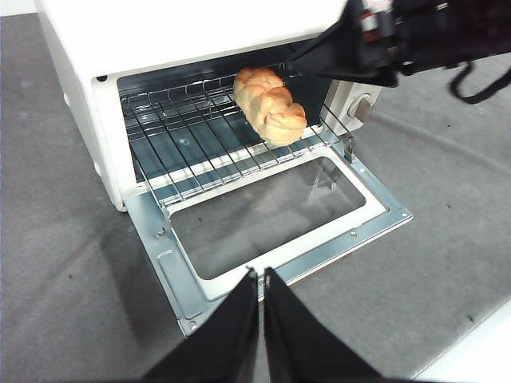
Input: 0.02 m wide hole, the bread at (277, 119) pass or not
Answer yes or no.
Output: no
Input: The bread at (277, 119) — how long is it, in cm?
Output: 10.4 cm
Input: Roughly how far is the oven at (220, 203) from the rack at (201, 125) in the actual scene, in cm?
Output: 11.3 cm
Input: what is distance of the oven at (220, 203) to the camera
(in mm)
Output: 451 mm
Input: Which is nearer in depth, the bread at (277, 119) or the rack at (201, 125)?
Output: the bread
